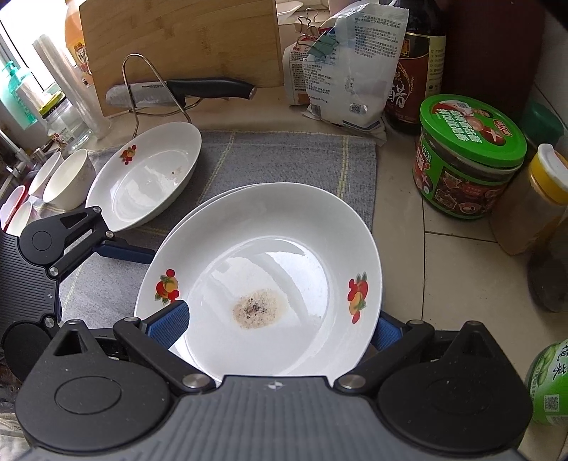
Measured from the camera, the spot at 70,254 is 16 centimeters away.
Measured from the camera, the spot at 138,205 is 29 centimeters away.
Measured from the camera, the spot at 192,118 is 37 centimeters away.
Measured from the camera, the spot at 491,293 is 16 centimeters away.
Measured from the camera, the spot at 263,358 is 15 centimeters away.
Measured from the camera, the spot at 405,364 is 7 centimeters away.
